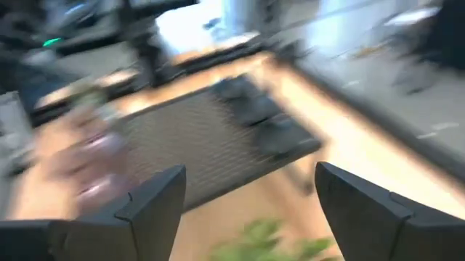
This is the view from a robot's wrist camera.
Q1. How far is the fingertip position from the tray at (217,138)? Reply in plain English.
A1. The tray at (217,138) sits 22.8 centimeters from the gripper's fingertips.

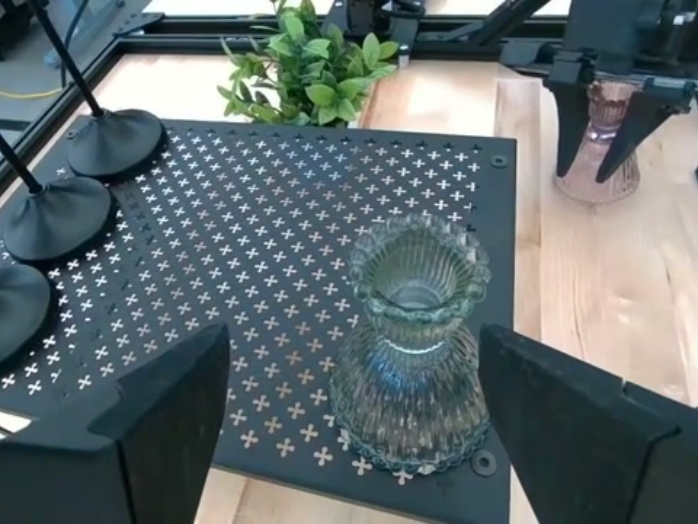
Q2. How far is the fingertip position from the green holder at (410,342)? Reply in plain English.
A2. The green holder at (410,342) sits 3.9 centimeters from the gripper's fingertips.

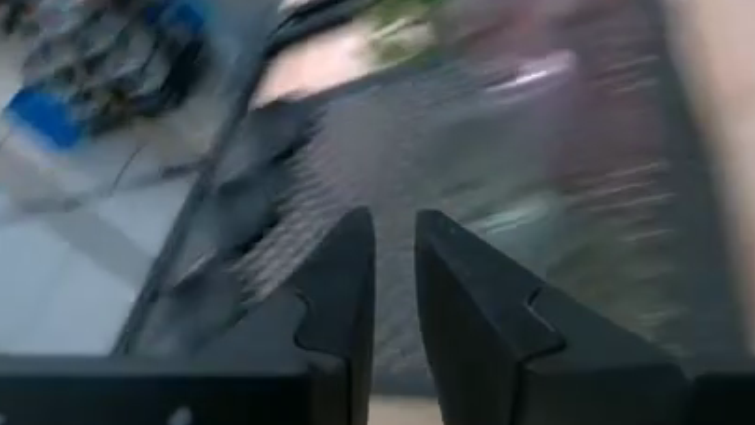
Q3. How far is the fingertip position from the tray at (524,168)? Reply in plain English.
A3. The tray at (524,168) sits 18.7 centimeters from the gripper's fingertips.

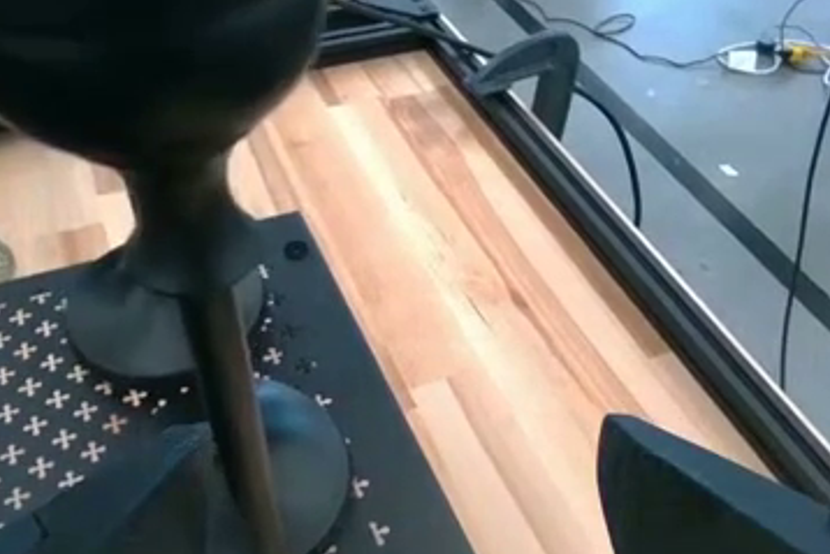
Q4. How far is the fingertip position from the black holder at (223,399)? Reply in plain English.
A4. The black holder at (223,399) sits 4.0 centimeters from the gripper's fingertips.

